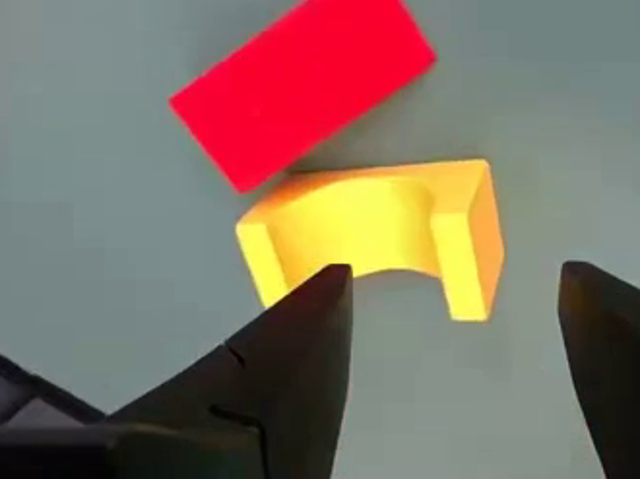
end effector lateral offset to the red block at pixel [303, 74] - 3.6 centimeters left
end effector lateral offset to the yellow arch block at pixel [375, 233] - 2.0 centimeters left
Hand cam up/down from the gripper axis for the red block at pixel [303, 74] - Up
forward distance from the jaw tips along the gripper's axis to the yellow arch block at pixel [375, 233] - 5.2 centimeters
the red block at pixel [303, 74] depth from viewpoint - 15.0 centimeters
